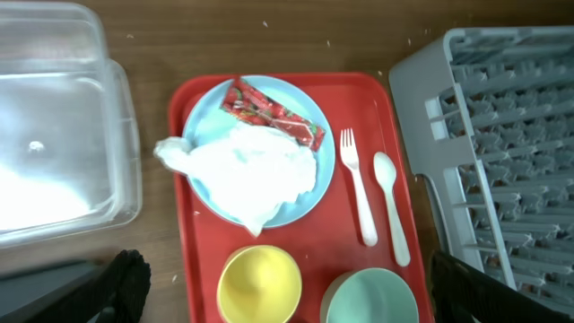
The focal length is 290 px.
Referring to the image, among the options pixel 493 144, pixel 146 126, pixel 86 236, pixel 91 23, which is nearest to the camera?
pixel 91 23

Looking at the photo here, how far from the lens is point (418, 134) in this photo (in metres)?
0.410

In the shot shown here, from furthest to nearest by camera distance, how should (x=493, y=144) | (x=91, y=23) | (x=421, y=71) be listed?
1. (x=493, y=144)
2. (x=421, y=71)
3. (x=91, y=23)

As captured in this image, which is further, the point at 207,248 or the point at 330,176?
the point at 330,176

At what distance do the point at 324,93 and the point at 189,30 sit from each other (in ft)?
0.642

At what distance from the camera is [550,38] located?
43.6 centimetres

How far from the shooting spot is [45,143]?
0.978ft

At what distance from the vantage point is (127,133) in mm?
330

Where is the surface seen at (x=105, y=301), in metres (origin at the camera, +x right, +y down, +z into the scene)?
(-0.048, 0.036, 0.075)

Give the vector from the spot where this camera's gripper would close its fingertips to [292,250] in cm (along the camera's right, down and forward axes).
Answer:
(0.7, 7.5, 26.4)

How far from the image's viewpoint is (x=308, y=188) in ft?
1.195

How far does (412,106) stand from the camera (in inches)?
16.27

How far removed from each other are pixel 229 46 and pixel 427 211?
36.4 cm

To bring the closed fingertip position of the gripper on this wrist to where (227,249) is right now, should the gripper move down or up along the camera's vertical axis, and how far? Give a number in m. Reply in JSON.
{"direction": "down", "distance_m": 0.068}

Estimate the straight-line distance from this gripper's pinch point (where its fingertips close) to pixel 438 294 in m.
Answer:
0.048

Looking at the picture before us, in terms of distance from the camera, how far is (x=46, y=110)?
0.301 metres

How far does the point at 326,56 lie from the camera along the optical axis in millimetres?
422

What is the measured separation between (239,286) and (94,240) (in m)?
0.165

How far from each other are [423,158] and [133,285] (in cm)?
40.1

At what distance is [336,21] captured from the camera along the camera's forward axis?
1.434 feet

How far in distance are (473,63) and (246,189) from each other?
418mm

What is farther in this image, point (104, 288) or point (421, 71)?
point (421, 71)

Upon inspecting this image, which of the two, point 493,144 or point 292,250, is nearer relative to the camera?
point 292,250

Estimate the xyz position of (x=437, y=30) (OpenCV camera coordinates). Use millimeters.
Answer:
(254, -223, 490)

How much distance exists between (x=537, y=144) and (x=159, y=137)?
57.7cm

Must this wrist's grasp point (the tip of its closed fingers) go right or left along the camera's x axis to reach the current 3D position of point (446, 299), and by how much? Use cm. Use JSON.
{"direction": "right", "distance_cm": 4.7}

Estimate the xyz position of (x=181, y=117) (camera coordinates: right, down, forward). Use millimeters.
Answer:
(-125, -54, 343)
